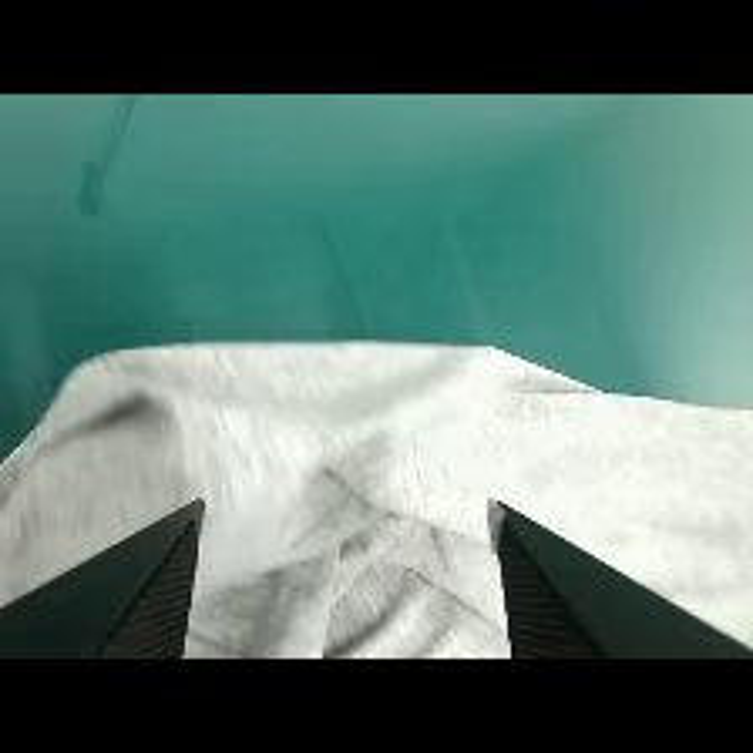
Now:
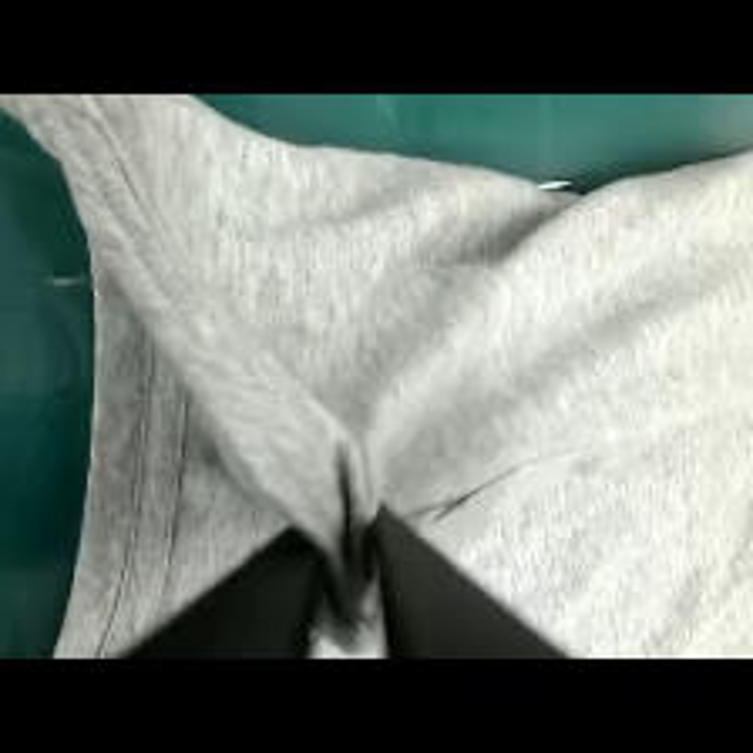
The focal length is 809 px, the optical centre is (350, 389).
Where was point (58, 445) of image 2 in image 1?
out of view
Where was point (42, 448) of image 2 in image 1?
out of view
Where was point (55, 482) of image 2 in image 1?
out of view
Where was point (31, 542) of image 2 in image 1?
out of view
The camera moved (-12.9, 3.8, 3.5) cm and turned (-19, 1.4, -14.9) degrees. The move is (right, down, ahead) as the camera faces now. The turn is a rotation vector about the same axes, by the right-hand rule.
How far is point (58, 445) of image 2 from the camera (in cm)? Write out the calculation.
Match in image 1: out of view, so can't triangulate
Depth ≈ 19.0 cm
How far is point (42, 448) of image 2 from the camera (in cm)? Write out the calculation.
Match in image 1: out of view, so can't triangulate
Depth ≈ 18.8 cm
